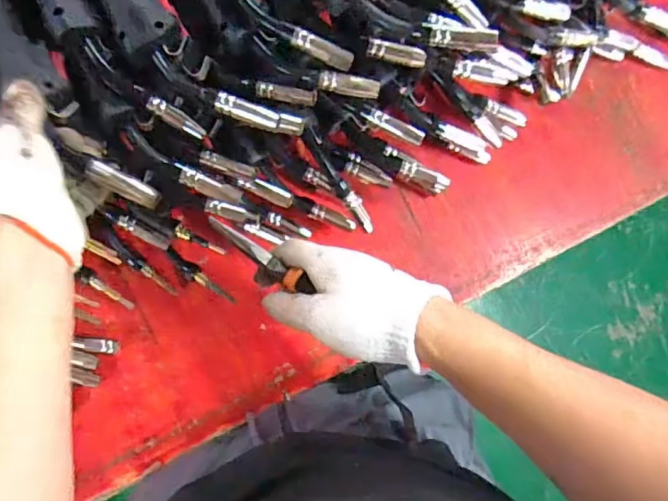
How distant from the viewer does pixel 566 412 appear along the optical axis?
31.8cm

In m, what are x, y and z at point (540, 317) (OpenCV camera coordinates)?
(0.572, 0.186, 1.435)

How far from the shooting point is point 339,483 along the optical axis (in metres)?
0.39

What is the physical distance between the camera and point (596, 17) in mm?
608

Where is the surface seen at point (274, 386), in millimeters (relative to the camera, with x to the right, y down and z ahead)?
(-67, 152, 556)

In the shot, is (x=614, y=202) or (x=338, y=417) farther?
(x=614, y=202)

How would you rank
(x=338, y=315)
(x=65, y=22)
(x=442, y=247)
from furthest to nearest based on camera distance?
(x=442, y=247) → (x=65, y=22) → (x=338, y=315)

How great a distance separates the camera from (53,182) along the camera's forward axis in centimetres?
31.6

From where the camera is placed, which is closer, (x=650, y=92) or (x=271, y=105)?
(x=271, y=105)

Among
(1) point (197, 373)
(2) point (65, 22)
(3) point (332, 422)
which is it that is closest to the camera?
(2) point (65, 22)

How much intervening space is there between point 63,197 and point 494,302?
50.94 inches

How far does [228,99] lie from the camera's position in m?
0.40

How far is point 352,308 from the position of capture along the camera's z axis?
13.46 inches

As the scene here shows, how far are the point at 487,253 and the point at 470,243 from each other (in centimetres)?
2.3

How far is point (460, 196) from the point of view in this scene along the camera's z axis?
63.5 cm

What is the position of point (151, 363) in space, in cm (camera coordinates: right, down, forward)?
(-20.1, 12.3, 54.2)

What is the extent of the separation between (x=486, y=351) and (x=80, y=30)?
15.74 inches

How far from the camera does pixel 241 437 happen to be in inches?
18.82

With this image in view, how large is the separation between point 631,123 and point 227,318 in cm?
56.0

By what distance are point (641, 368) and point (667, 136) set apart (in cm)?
106.9

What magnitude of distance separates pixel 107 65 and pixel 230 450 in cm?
35.7

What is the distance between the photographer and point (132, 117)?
1.392ft

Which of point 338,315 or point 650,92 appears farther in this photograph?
point 650,92
